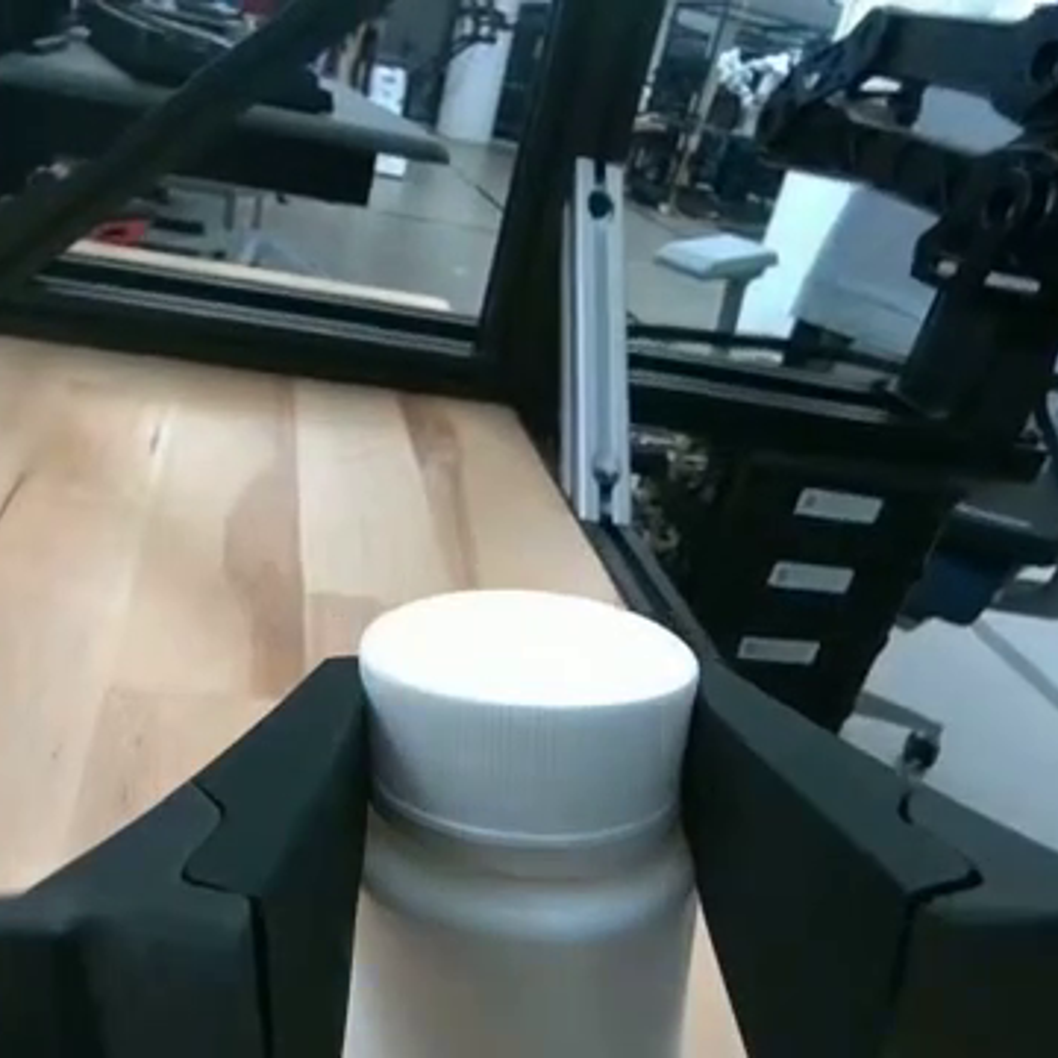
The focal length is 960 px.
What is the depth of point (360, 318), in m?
0.436
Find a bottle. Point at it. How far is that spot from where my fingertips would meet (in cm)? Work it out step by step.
Where the fingertips would meet: pixel (522, 706), depth ≈ 11.0 cm
Bottle: pixel (527, 880), depth ≈ 8.8 cm
Forward = object depth − fingertip depth = 8.8 − 11.0 = -2.2 cm
Right of the fingertips ≈ -0.2 cm
Down from the fingertips ≈ 1.2 cm
Total distance = √(forward² + right² + down²) = √((-2.2)² + (-0.2)² + 1.2²) = 2.5 cm
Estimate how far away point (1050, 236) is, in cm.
41.6
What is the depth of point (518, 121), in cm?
38.3
